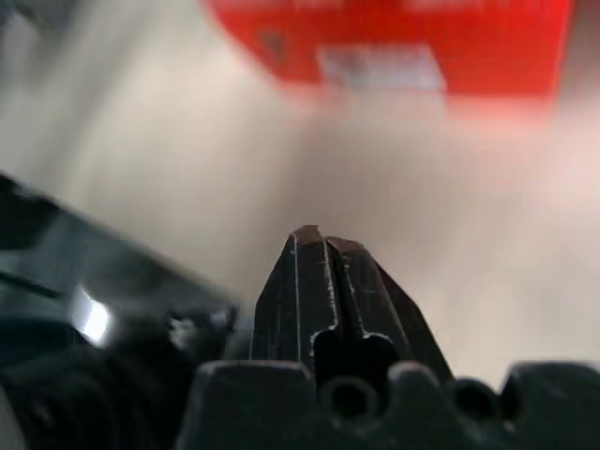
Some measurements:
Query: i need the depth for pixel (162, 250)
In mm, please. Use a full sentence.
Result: The distance from the camera to pixel (162, 250) is 264 millimeters.
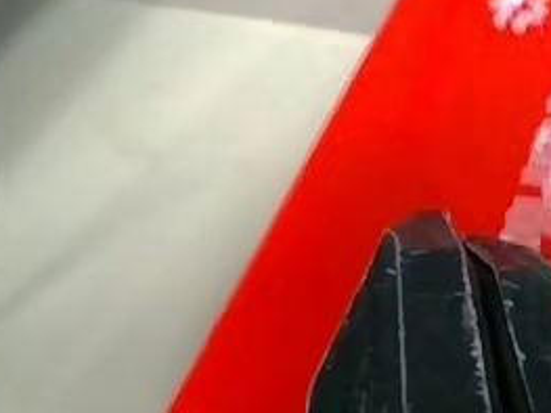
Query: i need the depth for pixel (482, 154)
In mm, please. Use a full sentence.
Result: The distance from the camera to pixel (482, 154) is 132 millimeters.
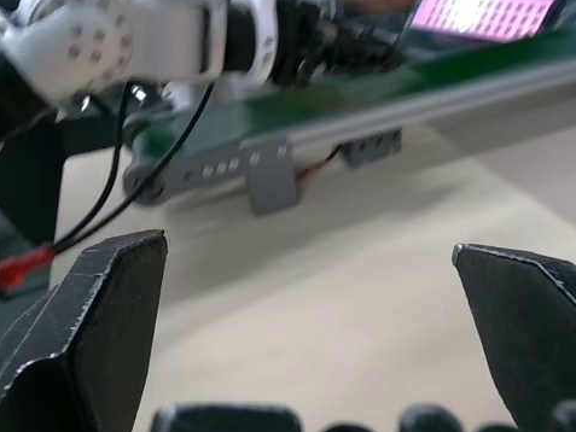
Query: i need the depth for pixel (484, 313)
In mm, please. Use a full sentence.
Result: The distance from the camera to pixel (484, 313) is 95 millimeters.
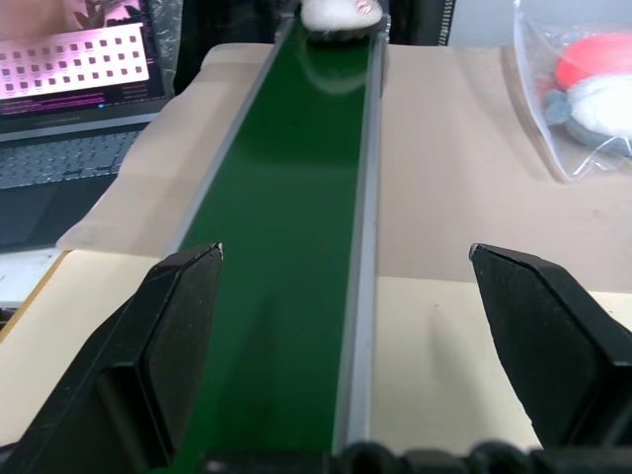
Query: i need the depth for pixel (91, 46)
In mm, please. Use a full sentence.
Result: The distance from the camera to pixel (91, 46) is 516 millimeters.
